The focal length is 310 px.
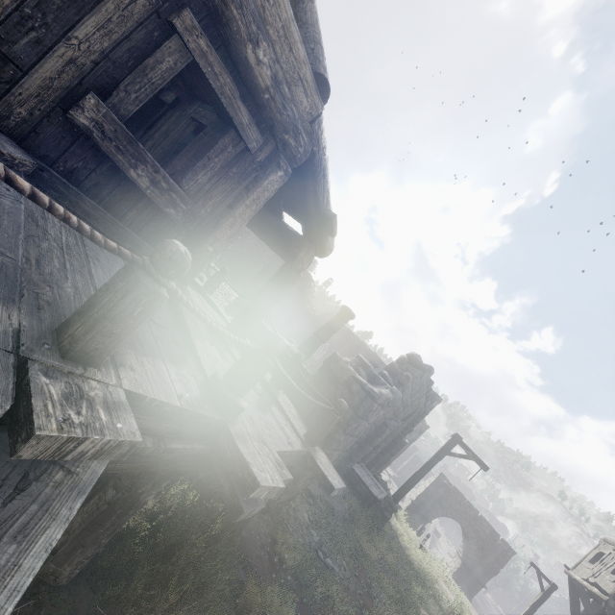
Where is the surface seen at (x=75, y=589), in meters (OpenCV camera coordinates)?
(-1.99, 2.41, 2.63)

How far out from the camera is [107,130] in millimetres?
2754

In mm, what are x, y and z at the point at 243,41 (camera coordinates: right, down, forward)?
(-633, -2631, 3045)

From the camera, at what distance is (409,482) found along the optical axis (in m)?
11.8

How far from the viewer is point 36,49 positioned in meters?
2.33

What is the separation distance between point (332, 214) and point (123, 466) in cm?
437

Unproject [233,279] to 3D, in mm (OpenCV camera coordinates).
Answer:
(-7198, -2740, 29719)

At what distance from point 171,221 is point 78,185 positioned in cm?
96

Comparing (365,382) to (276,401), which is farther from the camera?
(365,382)

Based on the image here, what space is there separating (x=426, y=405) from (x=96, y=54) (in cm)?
1768

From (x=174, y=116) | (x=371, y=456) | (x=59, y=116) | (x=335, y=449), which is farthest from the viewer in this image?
(x=371, y=456)

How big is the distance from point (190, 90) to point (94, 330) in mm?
5382

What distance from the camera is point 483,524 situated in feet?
87.4

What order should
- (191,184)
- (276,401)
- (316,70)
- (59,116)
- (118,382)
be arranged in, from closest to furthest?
(118,382)
(59,116)
(191,184)
(316,70)
(276,401)

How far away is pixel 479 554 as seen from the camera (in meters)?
26.0

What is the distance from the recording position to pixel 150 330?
2566 millimetres

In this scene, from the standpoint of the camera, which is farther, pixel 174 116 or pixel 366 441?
pixel 366 441

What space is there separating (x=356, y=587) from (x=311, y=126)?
357 inches

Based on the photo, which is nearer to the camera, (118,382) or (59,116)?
(118,382)

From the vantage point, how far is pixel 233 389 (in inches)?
108

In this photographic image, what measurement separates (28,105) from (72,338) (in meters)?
2.29

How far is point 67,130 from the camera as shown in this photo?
8.79ft

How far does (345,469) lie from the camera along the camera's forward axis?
1059 centimetres
